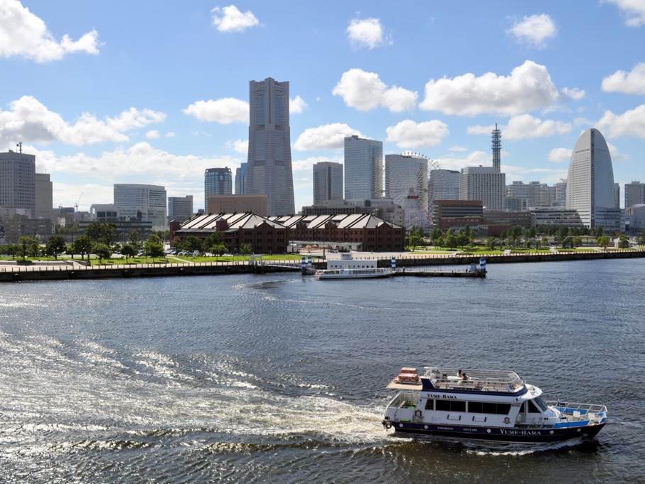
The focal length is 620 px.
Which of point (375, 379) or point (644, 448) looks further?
point (375, 379)

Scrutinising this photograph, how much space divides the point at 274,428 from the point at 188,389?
943 cm

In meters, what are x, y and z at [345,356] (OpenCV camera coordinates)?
(2.01, 9.84, 53.47)

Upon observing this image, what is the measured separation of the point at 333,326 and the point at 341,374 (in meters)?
20.6

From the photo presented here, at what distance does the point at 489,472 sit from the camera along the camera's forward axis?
32796 mm

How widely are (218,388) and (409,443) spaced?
14.9 metres

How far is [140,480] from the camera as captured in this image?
30.8 metres

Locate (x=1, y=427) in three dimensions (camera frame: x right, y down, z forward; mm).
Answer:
(-19158, 11080, 36605)

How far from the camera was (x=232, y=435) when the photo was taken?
119ft

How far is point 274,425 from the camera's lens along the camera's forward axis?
3743 cm

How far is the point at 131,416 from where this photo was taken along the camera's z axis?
126 ft

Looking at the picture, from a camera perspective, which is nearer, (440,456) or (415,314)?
(440,456)

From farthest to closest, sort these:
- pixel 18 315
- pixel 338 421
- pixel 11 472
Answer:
pixel 18 315 > pixel 338 421 > pixel 11 472

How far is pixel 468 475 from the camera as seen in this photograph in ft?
106

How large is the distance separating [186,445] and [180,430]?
1.92 m

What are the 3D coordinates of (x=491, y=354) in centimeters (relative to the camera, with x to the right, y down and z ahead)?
(1463, 981, 5433)

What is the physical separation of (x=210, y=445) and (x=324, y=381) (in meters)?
13.0

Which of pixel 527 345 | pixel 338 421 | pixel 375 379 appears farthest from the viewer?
pixel 527 345

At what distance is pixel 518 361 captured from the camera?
52249 millimetres

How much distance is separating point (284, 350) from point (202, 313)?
23222 millimetres

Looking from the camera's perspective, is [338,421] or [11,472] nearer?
[11,472]

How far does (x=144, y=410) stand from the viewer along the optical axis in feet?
130

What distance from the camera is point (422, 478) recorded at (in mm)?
31825
